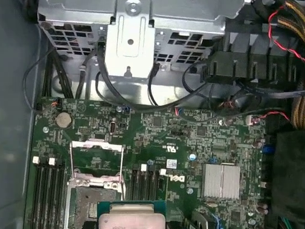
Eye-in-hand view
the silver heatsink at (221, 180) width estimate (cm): 4.6
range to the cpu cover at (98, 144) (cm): 31.2
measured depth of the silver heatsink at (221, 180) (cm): 30.1
